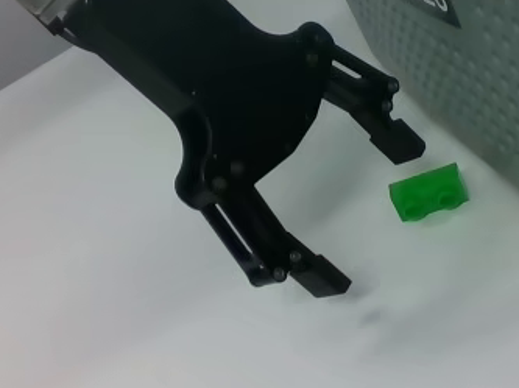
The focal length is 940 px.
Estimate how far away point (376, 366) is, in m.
0.358
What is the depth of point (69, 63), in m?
0.691
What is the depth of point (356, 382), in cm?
35.6
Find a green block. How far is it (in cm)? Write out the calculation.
Location: (440, 190)
Edges: (395, 206), (463, 183)
Span in the image = √((463 − 395)² + (206 − 183)²) = 72 px
True span ≈ 3.1 cm
Depth = focal length × true span / span in the image = 940 × 3.1 / 72 = 40.5 cm
